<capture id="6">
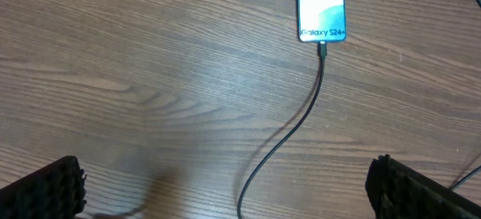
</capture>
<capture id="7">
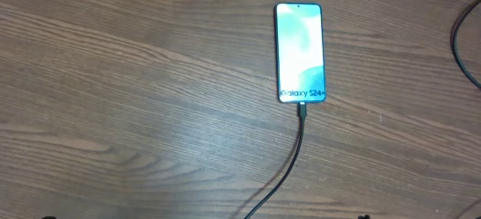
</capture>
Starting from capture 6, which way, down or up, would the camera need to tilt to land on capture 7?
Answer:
up
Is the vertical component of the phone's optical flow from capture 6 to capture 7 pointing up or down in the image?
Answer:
down
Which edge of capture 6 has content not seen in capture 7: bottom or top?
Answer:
bottom
